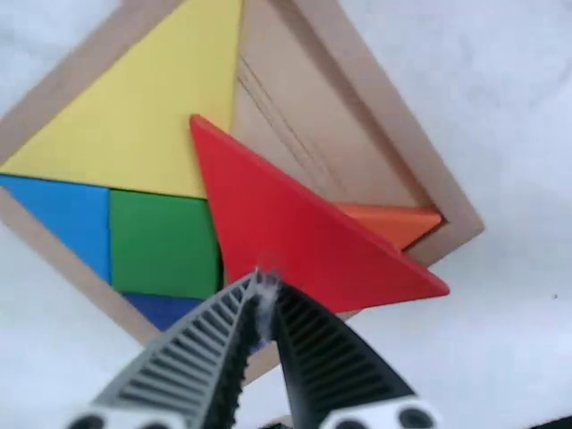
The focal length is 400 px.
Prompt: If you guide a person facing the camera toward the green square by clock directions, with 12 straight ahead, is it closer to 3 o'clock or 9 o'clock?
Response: 3 o'clock

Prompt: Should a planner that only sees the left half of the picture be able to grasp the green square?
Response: yes

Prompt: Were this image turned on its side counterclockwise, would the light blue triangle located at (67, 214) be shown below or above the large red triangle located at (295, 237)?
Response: below

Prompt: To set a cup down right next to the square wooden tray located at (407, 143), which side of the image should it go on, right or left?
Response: right

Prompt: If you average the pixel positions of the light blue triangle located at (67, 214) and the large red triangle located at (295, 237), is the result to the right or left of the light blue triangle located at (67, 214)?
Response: right

